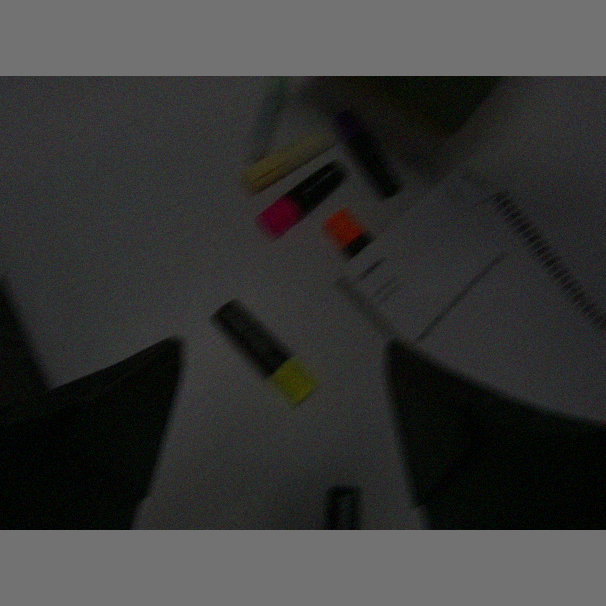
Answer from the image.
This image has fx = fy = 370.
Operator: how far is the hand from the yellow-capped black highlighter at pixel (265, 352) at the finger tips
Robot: about 16.6 centimetres
